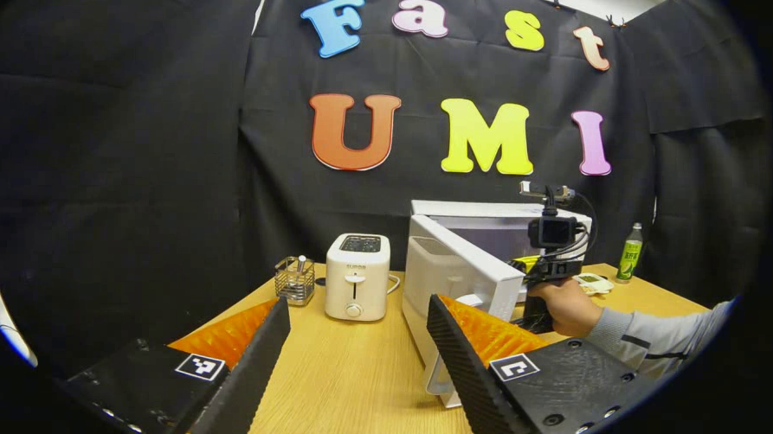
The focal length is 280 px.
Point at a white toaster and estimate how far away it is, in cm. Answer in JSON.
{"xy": [357, 278], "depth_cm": 45.6}
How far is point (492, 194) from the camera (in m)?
0.86
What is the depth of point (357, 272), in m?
0.46
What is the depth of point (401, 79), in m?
0.89
